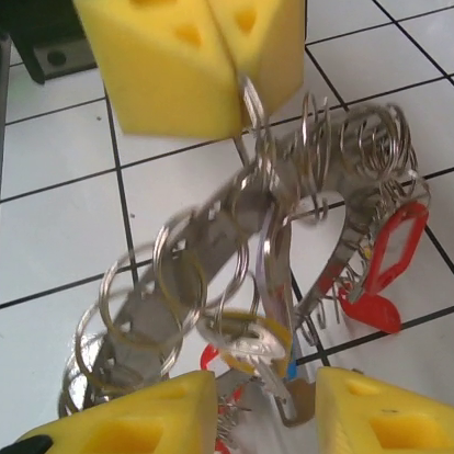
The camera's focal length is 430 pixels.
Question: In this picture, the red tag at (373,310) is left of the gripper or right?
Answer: right

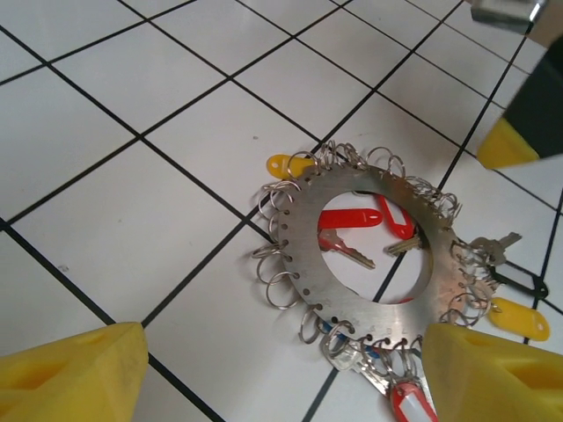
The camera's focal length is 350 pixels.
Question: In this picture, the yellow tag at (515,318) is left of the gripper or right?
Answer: right

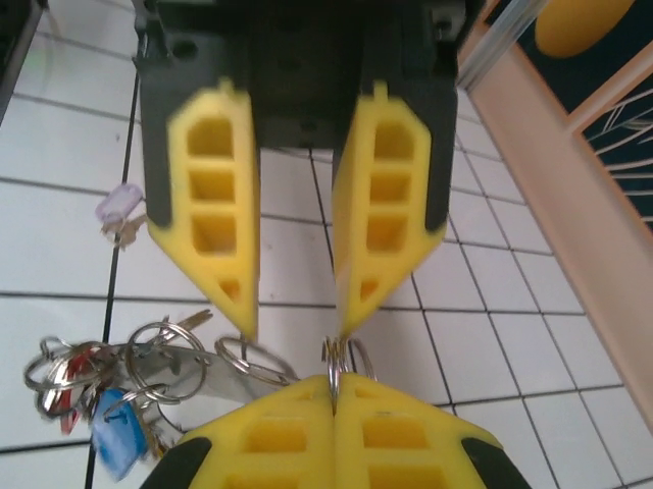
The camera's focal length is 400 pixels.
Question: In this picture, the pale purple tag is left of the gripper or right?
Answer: left

